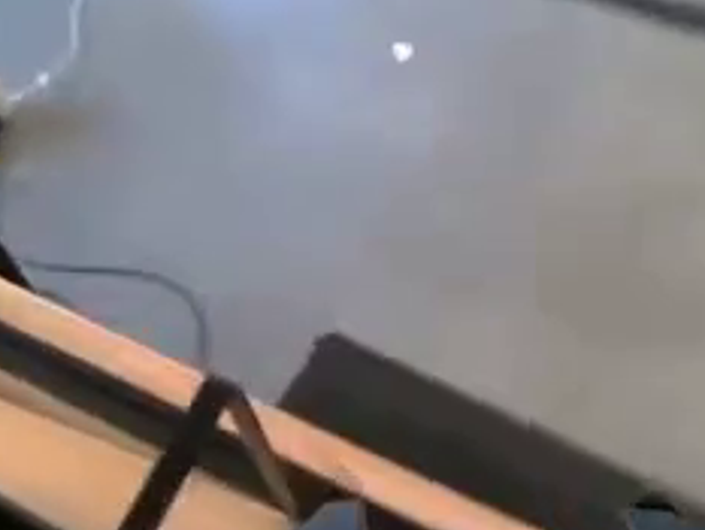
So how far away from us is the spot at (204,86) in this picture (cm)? 197.7
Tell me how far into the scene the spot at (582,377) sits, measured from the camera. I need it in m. 1.496
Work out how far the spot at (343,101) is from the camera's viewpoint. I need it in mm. 1904
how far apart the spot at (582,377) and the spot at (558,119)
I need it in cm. 53.8
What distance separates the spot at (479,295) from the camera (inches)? 63.4
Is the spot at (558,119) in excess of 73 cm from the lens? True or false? true
